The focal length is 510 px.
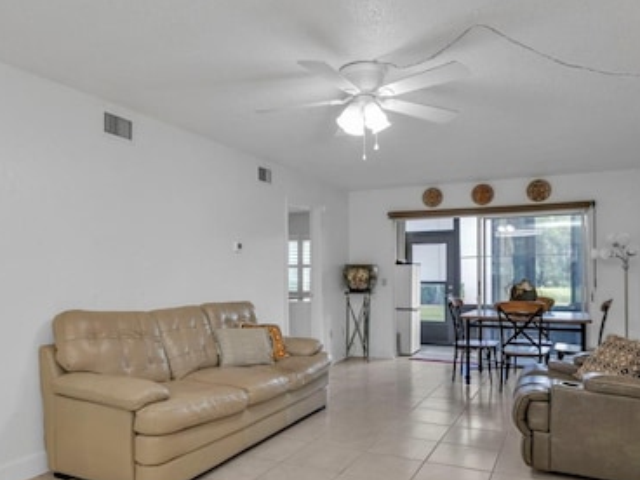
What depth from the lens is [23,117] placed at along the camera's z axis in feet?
10.4

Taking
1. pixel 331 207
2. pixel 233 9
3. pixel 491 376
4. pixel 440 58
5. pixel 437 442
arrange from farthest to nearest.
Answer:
1. pixel 331 207
2. pixel 491 376
3. pixel 437 442
4. pixel 440 58
5. pixel 233 9

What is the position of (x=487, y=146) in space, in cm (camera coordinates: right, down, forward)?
(165, -90, 513)

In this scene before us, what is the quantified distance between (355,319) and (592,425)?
4749mm

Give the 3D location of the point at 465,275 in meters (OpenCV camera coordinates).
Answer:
(2.21, 0.57, 7.80)

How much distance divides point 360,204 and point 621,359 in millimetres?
4703

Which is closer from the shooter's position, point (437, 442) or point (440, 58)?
point (440, 58)

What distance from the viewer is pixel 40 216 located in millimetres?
3215

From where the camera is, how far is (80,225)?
3482 mm

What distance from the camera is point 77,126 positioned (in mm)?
3517

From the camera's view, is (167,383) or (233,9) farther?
(167,383)

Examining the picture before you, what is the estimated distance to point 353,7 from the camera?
244cm

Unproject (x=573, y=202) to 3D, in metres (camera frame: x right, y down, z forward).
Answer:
(3.12, -0.44, 6.39)

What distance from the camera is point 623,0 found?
2.45 m

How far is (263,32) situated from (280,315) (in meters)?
3.67

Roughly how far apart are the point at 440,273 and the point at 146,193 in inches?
227

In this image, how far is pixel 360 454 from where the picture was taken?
342 centimetres

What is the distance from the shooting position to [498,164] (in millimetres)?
5899

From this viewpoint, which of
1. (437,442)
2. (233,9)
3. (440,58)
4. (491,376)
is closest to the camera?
(233,9)

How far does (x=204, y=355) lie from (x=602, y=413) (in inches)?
111

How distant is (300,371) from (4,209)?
2.35m

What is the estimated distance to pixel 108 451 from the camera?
8.98ft
